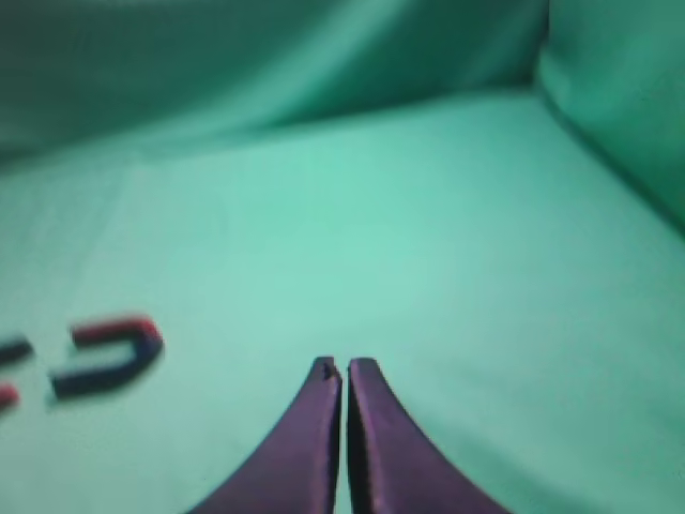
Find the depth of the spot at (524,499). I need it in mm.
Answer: 279
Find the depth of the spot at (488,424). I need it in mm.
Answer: 310
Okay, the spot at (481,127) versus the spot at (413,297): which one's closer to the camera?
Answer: spot at (413,297)
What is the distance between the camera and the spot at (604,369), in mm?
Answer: 323
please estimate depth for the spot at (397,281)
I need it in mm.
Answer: 393
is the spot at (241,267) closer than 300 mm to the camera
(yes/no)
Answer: no
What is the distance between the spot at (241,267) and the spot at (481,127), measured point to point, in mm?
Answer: 259
